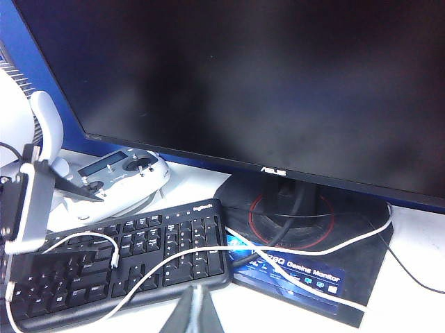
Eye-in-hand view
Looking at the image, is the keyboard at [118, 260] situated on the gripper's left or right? My answer: left.
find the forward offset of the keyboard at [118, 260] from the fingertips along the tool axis 9.2 inches or so.
